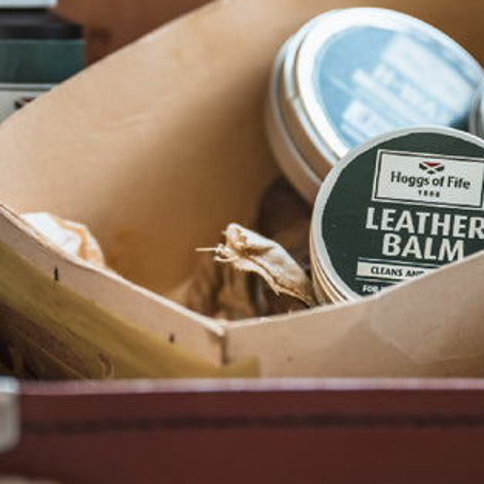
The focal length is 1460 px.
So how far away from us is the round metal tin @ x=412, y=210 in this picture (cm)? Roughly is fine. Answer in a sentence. The round metal tin @ x=412, y=210 lies at roughly 54 cm from the camera.
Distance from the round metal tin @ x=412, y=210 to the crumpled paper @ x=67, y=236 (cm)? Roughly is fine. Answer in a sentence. The real-world distance between the crumpled paper @ x=67, y=236 and the round metal tin @ x=412, y=210 is approximately 14 cm.
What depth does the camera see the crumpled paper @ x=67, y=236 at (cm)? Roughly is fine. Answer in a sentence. Looking through the camera, the crumpled paper @ x=67, y=236 is about 59 cm away.
